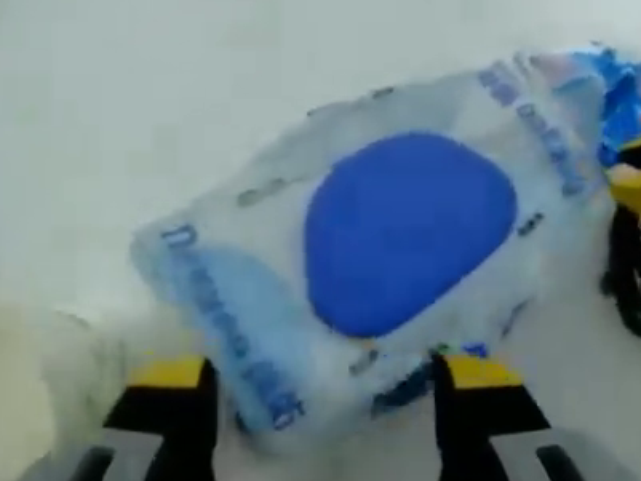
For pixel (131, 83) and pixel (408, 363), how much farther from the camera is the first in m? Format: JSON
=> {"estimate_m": 0.04}
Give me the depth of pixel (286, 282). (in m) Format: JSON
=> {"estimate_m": 0.14}
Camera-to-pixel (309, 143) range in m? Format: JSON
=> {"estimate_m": 0.16}
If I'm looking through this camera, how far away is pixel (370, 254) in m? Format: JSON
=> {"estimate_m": 0.14}
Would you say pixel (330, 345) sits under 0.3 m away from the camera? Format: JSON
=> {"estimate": true}
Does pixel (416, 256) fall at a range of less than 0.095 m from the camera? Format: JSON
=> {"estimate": false}
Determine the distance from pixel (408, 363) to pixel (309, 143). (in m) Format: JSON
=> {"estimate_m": 0.11}
